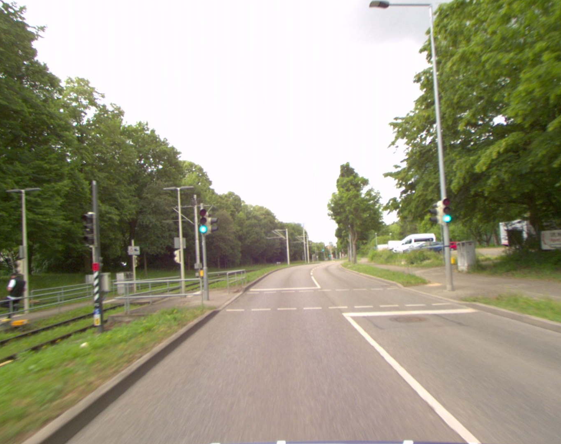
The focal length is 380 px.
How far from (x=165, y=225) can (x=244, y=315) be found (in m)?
30.6

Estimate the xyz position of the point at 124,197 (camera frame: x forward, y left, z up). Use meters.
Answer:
(34.99, 14.40, 2.11)

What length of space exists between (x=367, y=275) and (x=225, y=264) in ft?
165

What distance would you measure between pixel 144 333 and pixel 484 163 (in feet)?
35.1

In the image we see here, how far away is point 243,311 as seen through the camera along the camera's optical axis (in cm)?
1093

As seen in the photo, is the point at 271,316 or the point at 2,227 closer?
the point at 271,316

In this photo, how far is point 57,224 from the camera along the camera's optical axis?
78.4ft

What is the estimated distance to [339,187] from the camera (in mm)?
39998

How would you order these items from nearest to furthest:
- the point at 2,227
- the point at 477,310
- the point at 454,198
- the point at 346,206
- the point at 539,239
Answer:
1. the point at 477,310
2. the point at 454,198
3. the point at 539,239
4. the point at 2,227
5. the point at 346,206

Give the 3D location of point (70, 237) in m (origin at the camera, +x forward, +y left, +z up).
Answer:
(28.76, 16.05, -1.28)

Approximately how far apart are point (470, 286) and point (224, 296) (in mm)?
10080

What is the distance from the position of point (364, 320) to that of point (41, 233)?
22735mm

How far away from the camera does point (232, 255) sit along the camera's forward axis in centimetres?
6670

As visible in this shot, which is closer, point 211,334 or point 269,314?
point 211,334

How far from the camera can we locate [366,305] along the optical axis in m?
11.6

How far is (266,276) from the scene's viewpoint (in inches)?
1074

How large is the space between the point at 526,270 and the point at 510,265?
182cm

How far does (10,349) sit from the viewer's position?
9.55 m

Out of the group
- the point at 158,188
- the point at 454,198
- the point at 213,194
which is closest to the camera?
the point at 454,198

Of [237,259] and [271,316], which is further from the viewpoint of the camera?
[237,259]

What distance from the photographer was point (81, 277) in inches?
1306

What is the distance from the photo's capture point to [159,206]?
127 feet

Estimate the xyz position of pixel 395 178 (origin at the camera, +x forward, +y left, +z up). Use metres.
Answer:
(22.12, -6.70, 2.47)
